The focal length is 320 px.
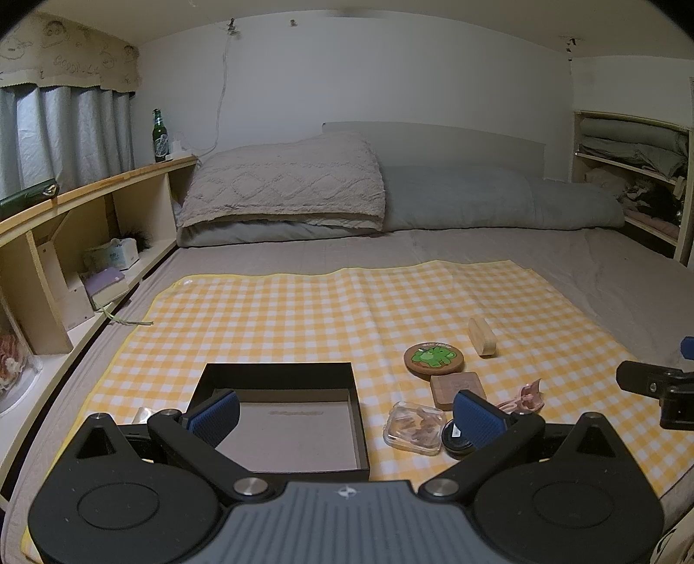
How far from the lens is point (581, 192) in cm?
117.4

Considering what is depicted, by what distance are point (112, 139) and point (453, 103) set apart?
1.49m

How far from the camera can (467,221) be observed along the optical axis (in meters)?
1.16

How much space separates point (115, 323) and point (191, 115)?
1040 mm

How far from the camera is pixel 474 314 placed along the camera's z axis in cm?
63.5

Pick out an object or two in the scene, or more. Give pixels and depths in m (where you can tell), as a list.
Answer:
- wooden shelf [65, 242]
- black box [277, 418]: 0.405 m

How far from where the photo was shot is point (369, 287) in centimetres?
75.2

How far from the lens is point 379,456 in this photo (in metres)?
0.37

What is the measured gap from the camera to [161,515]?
4.5 centimetres

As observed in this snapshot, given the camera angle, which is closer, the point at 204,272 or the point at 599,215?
the point at 204,272

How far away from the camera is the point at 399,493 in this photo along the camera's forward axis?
0.06m

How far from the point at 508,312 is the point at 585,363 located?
0.707 feet

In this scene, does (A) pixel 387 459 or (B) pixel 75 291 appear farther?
(B) pixel 75 291

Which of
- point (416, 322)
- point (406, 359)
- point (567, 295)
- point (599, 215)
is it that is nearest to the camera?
point (406, 359)

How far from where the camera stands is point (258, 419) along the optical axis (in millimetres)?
399

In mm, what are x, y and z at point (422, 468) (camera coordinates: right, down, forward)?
(91, 180, 348)

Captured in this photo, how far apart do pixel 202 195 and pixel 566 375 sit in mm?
1112

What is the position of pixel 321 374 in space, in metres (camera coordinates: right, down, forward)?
(-0.033, 0.077, 0.424)
